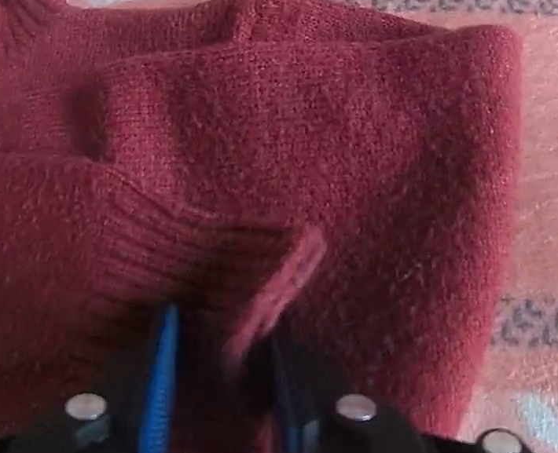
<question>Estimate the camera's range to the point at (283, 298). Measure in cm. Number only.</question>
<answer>11.6</answer>
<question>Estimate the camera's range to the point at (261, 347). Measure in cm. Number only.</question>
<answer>11.3</answer>
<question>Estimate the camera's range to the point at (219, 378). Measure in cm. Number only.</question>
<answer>11.2</answer>
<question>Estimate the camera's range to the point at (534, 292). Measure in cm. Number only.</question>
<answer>12.2</answer>
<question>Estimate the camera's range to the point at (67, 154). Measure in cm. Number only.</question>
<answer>14.5</answer>
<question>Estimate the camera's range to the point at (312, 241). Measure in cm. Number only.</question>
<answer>12.1</answer>
